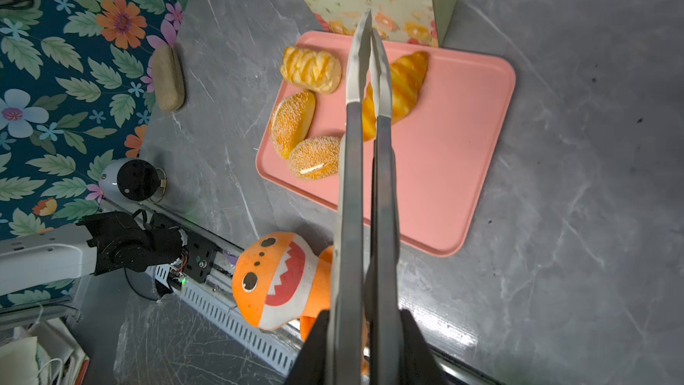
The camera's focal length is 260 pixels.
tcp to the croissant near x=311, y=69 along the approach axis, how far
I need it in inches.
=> ~15.4in
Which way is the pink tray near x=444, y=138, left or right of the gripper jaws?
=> right
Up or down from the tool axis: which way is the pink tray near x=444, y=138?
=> down
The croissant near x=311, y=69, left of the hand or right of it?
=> left
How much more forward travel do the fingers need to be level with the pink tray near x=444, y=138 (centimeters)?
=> ~29.4cm
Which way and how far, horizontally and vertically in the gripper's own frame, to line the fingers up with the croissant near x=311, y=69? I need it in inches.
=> left by 3.1in, then up by 1.6in
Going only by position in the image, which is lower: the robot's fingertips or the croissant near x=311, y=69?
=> the robot's fingertips
